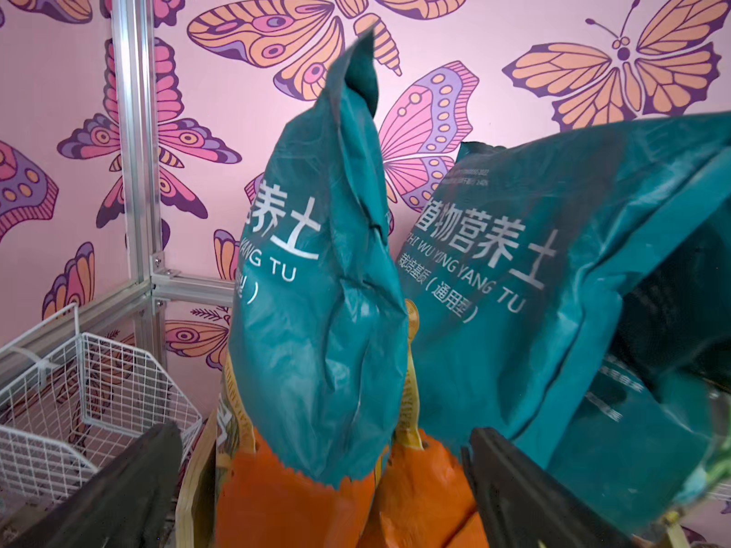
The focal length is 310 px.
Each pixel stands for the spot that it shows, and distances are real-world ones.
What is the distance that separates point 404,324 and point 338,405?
50 mm

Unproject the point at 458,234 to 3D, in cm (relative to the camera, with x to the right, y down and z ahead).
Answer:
(6.6, -2.7, 23.5)

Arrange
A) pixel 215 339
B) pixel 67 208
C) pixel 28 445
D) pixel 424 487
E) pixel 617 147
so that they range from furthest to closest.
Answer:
pixel 215 339
pixel 67 208
pixel 28 445
pixel 424 487
pixel 617 147

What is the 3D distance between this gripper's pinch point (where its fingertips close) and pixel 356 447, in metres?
0.06

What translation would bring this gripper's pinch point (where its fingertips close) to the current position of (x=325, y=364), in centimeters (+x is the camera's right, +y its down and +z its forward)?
(-0.8, -0.7, 5.6)

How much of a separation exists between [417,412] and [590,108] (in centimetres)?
44.0

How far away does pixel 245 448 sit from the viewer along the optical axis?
0.16 metres

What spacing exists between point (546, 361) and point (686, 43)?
48.9cm

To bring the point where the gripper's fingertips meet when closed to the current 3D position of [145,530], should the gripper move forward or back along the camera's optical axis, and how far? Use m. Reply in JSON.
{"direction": "back", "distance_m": 0.022}

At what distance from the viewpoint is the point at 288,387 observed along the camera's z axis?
152 mm

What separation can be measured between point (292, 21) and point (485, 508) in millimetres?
469

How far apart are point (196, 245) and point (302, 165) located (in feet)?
1.21

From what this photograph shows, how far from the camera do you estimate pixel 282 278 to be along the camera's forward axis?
0.16m

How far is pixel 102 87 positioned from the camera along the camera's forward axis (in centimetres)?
32.8

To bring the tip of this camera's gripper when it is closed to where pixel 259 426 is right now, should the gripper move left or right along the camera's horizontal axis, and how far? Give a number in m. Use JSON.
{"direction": "left", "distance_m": 0.043}

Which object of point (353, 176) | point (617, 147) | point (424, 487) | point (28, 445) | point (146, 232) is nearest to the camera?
point (353, 176)

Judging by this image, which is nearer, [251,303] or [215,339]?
[251,303]

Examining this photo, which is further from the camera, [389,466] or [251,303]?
[389,466]

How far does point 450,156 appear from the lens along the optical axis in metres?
0.43

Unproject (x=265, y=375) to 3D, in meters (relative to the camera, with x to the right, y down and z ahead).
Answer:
(-0.053, 0.049, 0.155)

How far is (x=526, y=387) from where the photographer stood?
15.3cm

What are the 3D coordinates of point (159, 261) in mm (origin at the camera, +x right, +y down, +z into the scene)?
(-315, -17, 430)

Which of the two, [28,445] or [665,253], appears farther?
[28,445]

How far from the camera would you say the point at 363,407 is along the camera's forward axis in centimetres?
14.8

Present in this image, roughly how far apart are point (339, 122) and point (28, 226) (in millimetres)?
353

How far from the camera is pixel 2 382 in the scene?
22.7 centimetres

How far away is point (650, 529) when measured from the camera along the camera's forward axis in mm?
195
